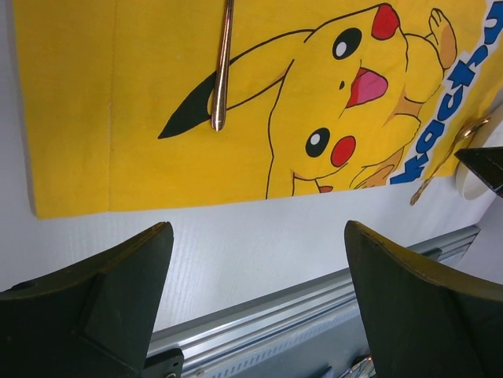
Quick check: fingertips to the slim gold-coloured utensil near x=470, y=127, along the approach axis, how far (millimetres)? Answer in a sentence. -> The forward offset of the slim gold-coloured utensil near x=470, y=127 from the gripper's fingertips along the tool axis is 274mm.
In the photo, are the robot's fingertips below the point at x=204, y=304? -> No.
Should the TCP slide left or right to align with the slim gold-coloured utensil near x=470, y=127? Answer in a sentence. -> The side of the gripper that the slim gold-coloured utensil near x=470, y=127 is on is the right.
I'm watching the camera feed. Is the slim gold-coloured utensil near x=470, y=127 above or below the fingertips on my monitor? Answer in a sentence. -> In the picture, the slim gold-coloured utensil near x=470, y=127 is above the fingertips.
